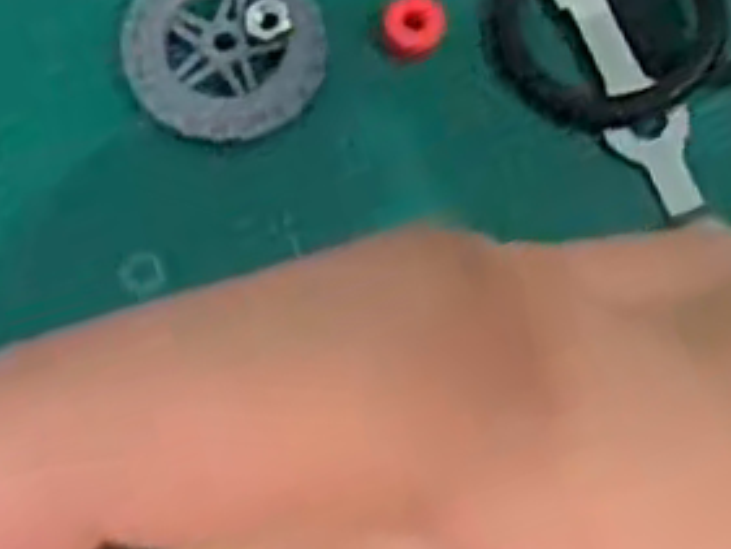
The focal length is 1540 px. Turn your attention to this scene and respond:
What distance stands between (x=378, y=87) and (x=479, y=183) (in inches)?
0.92

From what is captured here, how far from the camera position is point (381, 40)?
0.859 feet

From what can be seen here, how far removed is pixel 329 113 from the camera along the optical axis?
10.09 inches

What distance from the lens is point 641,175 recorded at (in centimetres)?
25.6

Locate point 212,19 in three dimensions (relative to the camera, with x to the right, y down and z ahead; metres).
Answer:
(-0.026, -0.043, 0.257)

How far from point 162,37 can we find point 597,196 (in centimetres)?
7.6

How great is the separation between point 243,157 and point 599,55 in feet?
0.205

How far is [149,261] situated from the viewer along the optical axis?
247mm

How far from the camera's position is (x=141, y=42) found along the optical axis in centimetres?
25.5

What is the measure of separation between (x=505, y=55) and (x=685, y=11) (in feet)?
0.100

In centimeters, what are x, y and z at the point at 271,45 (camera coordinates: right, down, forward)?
(-1.6, -3.8, 25.5)

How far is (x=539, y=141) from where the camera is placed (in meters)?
0.259

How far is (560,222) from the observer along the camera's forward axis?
254mm

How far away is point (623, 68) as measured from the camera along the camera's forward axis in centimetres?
26.2

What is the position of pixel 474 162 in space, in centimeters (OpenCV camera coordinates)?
(1.8, -1.8, 25.7)

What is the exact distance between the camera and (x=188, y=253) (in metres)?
0.248

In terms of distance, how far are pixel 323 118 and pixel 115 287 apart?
45 millimetres
